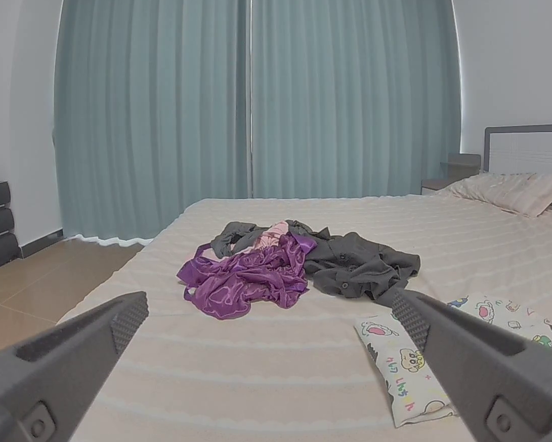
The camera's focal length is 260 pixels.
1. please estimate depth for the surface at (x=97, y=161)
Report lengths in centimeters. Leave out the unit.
172.0
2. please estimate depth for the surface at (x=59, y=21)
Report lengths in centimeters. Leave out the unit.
132.6
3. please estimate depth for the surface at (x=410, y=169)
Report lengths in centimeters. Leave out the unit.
185.6
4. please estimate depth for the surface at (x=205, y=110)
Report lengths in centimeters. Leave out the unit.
165.2
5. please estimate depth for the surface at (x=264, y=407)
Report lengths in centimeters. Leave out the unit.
31.6
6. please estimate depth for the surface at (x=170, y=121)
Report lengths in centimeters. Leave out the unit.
166.2
